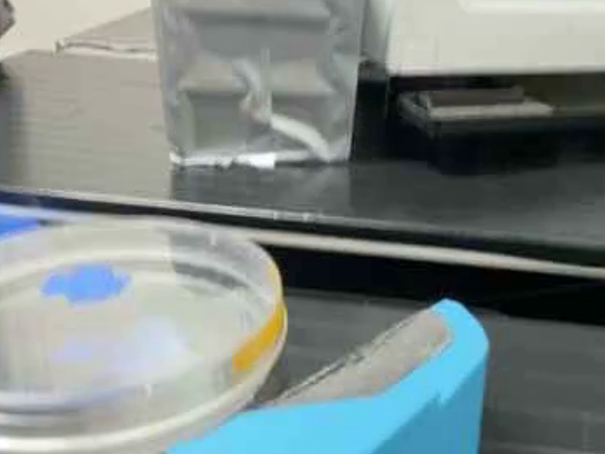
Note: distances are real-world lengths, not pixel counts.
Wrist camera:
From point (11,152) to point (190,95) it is 9.8 cm.
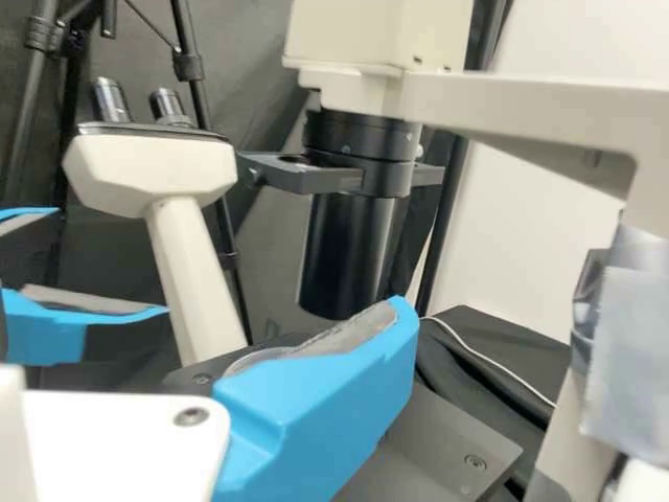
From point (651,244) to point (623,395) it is 4.3 cm.
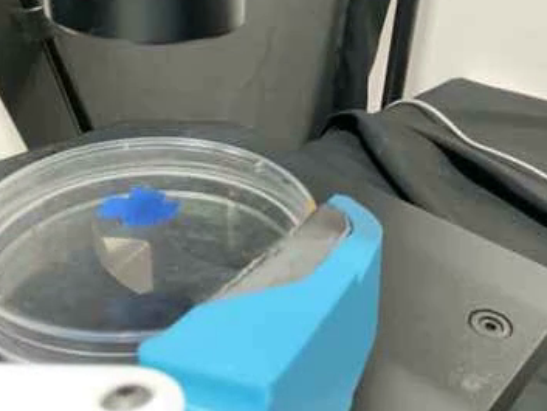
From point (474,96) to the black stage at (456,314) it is 61.3 cm.
